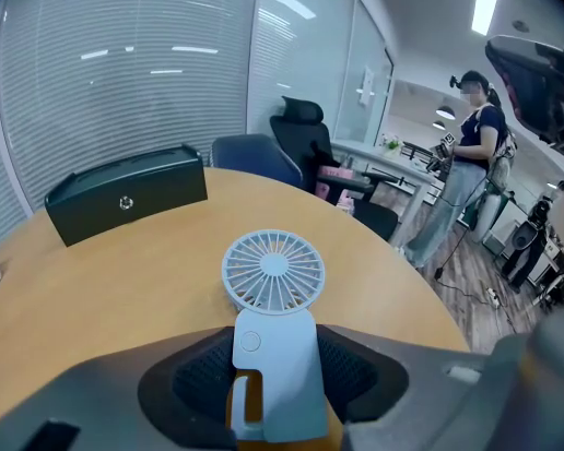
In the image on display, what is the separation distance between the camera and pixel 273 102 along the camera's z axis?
92.4cm

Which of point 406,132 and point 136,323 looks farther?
point 406,132

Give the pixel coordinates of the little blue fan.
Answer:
(274, 274)

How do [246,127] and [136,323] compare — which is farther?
[246,127]

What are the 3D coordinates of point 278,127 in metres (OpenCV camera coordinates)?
(-0.019, -0.557, 0.872)

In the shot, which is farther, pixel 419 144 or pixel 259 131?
pixel 419 144

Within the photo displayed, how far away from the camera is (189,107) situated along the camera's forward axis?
617 mm

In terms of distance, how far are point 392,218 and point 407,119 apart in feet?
11.407

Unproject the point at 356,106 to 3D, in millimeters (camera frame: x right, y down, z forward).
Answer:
(906, -1462, 1717)

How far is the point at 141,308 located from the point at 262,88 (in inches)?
44.59

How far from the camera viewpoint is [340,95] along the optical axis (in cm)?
139.4

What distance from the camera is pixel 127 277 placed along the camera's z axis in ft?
0.485

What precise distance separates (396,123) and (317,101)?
3011 mm

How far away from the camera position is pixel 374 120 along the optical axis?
230.3cm

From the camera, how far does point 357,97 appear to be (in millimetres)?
1657

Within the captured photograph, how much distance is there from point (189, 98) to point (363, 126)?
2313mm

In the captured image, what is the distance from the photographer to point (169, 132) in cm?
60.6

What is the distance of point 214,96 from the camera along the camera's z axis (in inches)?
26.60
